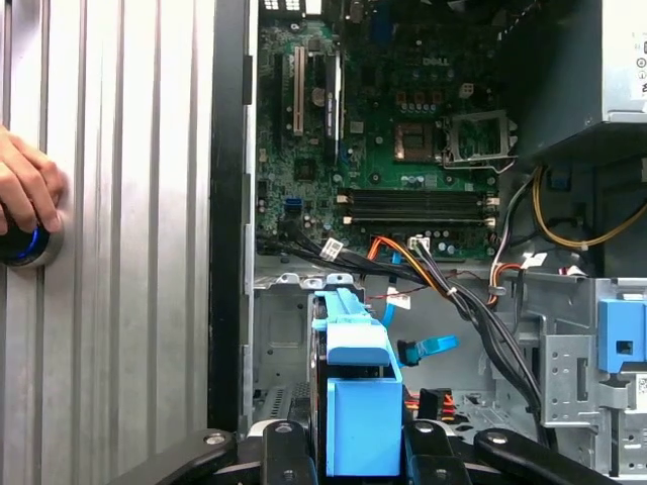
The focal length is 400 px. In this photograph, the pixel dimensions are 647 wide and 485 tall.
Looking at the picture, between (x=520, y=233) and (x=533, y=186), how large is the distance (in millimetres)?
52

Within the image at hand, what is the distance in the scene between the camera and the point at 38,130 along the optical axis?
0.423m

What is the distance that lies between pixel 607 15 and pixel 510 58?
133mm

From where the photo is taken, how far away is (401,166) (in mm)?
407

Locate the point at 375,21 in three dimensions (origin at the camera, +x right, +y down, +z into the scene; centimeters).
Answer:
(5.4, -22.4, 39.5)

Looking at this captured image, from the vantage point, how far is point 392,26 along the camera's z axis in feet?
1.322

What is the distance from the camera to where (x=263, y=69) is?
1.332 feet

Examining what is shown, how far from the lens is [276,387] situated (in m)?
0.406

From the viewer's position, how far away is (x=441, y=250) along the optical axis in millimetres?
398

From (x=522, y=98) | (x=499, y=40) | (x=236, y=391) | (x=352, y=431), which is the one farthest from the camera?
(x=499, y=40)

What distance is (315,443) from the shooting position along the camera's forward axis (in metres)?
0.113

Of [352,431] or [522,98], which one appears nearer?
[352,431]

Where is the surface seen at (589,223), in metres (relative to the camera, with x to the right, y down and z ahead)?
(0.281, -0.024, 0.416)

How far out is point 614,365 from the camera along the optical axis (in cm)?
25.1

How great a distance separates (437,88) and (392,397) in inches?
14.71

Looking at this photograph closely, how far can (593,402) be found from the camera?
0.260 meters

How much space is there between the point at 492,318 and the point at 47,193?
0.437 meters

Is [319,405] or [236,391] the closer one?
[319,405]

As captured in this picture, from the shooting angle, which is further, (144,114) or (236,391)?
(144,114)

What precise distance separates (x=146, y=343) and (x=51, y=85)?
0.293m

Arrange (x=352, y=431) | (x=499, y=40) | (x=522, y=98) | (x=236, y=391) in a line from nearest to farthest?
(x=352, y=431) → (x=236, y=391) → (x=522, y=98) → (x=499, y=40)

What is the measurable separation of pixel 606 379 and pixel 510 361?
6.1 centimetres

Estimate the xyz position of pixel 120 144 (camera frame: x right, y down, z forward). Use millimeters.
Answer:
(-212, -108, 422)
